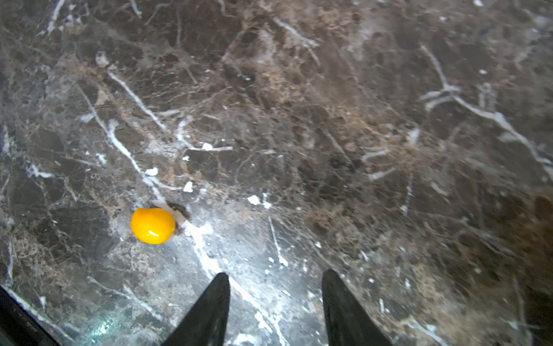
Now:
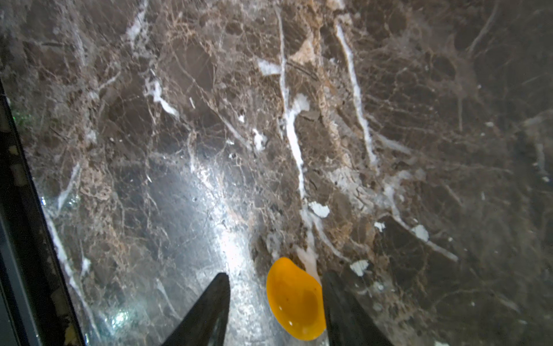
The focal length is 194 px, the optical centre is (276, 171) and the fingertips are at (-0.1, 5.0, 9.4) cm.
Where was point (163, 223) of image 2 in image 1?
[75, 241]
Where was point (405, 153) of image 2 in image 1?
[177, 113]
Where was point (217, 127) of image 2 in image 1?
[77, 166]
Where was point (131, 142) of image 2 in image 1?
[34, 208]
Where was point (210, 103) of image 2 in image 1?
[66, 156]
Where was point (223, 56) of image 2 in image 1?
[61, 127]
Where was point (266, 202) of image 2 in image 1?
[123, 188]
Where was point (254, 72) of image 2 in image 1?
[81, 124]
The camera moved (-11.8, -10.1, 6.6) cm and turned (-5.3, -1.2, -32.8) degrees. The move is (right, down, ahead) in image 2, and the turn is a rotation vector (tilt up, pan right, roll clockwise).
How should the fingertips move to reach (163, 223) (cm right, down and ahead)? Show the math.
In image 1: (75, 241)
Lens distortion: small
Corrected for the turn = (75, 241) rotated by (5.3, 1.2, 32.8) degrees = (83, 106)
Shift in y = 106 - 223 = -117 px
Pixels from centre = 106 - 171 = -65 px
Depth = (focal length * move down - pixels from centre * move ahead) / shift = (194 * (-10.1) - (-65) * 6.6) / (-117) = (-1959.4 - (-429)) / (-117) = -1530.4 / (-117) = 13.1 cm
Right of the camera ~ -7.7 cm
Down from the camera ~ 3.3 cm
From the fingertips = (right, down, depth) - fingertips = (-7.7, 3.3, 13.1) - (-0.1, 5.0, 9.4) = (-7.6, -1.7, 3.7) cm
If I closed now, would that point be between the fingertips? no
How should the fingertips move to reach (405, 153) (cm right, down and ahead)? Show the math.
In image 1: (177, 113)
Lens distortion: small
Corrected for the turn = (177, 113) rotated by (5.3, 1.2, 32.8) degrees = (231, 49)
Shift in x = 231 - 405 = -174 px
Pixels from centre = 231 - 276 = -45 px
Depth = (focal length * move right - pixels from centre * move ahead) / shift = (194 * (-11.8) - (-45) * 6.6) / (-174) = (-2289.2 - (-297)) / (-174) = -1992.2 / (-174) = 11.4 cm
Right of the camera = (x - centre x) * depth / focal length = (405 - 276) * 11.4 / 194 = 7.6 cm
Down from the camera = (y - centre y) * depth / focal length = (153 - 171) * 11.4 / 194 = -1.1 cm
From the fingertips = (right, down, depth) - fingertips = (7.6, -1.1, 11.4) - (-0.1, 5.0, 9.4) = (7.7, -6.1, 2.0) cm
If I closed now, would that point be between the fingertips? no
